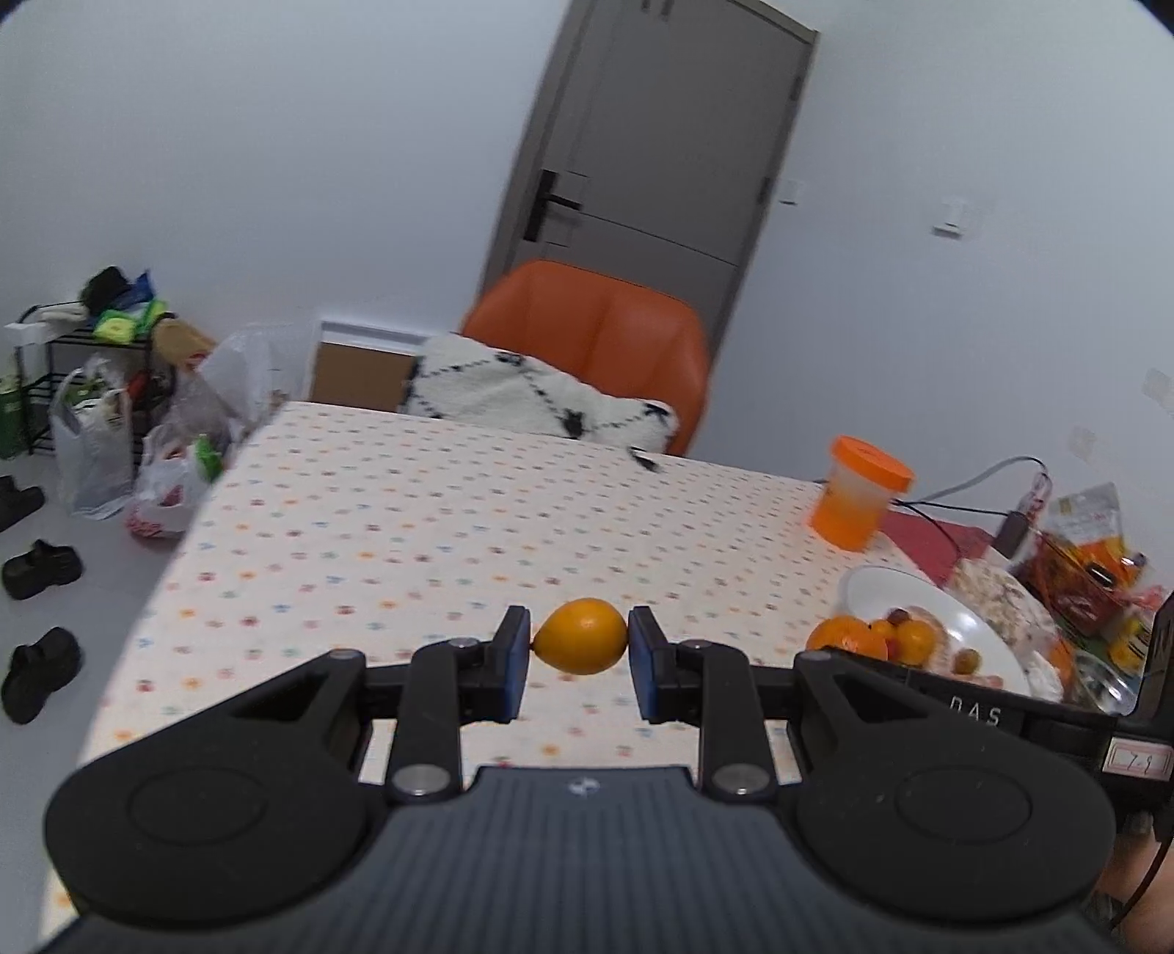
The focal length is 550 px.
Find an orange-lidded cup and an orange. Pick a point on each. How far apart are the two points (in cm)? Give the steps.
Orange-lidded cup: pixel (866, 478), depth ≈ 52.0 cm
Orange: pixel (585, 634), depth ≈ 14.2 cm
Difference across the image ≈ 30.2 cm
Depth difference = 52.0 - 14.2 = 37.8 cm
Total distance = √(difference across the image² + depth difference²) = √(30.2² + 37.8²) = 48.4 cm
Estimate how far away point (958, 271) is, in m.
0.960
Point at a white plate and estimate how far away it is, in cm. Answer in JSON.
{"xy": [870, 591], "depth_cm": 42.4}
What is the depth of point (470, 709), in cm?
10.0
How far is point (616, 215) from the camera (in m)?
1.590
